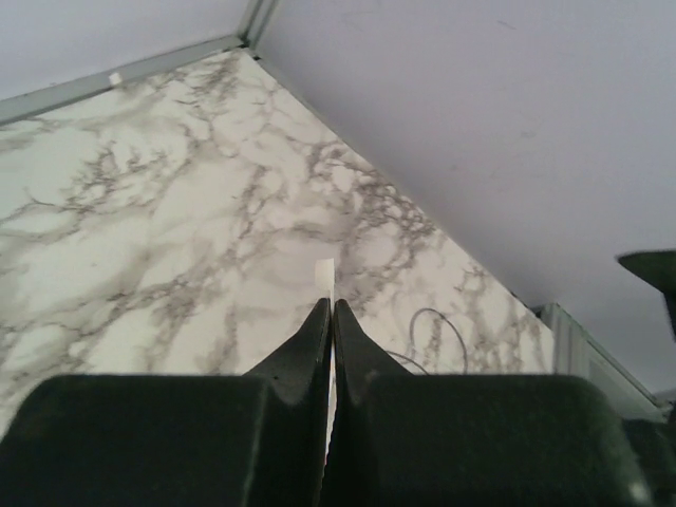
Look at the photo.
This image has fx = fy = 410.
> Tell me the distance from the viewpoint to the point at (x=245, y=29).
~69 cm
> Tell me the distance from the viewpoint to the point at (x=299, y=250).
~50 cm
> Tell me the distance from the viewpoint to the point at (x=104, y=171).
~41 cm
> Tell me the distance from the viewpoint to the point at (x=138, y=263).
~38 cm
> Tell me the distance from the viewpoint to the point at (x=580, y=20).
~52 cm
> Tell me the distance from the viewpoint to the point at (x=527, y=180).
~67 cm
